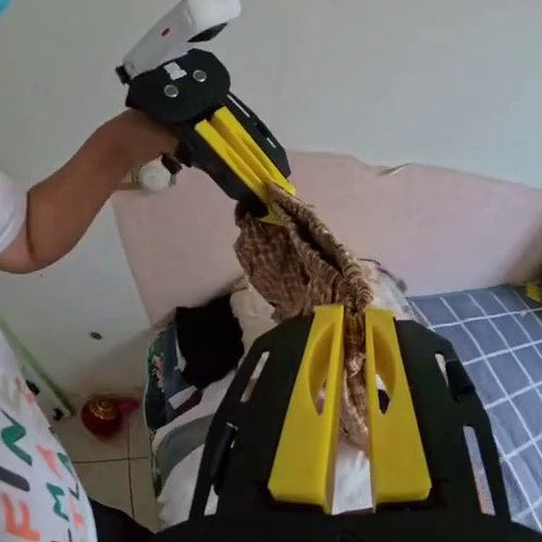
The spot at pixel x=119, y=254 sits 95.7 centimetres from the camera.
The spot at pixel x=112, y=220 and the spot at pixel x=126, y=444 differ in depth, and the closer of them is the spot at pixel x=112, y=220.
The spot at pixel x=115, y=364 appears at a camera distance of 130.2 centimetres.
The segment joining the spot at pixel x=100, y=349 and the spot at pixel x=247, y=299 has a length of 73.5 centimetres.
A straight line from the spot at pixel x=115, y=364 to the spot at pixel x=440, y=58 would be 163.3 centimetres long.
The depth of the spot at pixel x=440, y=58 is 63.2 centimetres.
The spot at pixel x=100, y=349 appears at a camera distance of 123.0 centimetres.
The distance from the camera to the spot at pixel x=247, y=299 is 102.1 centimetres.
